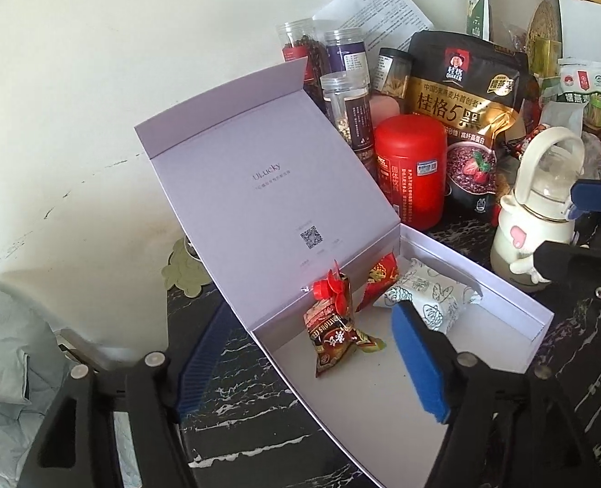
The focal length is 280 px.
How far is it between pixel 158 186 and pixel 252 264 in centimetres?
28.6

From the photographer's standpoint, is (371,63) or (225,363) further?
(371,63)

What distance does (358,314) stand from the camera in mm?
321

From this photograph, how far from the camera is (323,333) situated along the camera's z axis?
0.872 feet

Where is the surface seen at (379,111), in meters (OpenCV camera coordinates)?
(0.115, -0.193, 0.367)

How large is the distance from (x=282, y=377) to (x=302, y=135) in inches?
10.73

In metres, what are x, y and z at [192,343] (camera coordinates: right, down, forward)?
(-0.038, 0.035, 0.089)

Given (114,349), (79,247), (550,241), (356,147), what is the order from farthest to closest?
(114,349) > (79,247) > (356,147) > (550,241)

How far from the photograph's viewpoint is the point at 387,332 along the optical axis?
0.29 m

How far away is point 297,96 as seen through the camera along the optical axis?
1.128 ft

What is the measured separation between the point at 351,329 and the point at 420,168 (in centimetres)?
21.2

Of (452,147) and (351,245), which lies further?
(452,147)

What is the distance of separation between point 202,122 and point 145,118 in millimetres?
170

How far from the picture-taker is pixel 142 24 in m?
0.28

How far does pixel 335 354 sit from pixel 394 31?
0.51 metres

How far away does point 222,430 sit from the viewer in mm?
250

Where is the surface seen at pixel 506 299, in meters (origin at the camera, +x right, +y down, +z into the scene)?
(0.219, 0.064, 0.240)

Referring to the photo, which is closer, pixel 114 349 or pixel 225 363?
pixel 225 363

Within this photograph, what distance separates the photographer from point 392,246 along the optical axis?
0.35 meters

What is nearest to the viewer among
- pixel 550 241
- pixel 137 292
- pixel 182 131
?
pixel 550 241

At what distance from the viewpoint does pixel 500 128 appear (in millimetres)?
278

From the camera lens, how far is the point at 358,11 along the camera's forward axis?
0.35 meters

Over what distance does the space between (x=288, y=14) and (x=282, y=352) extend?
0.49 m
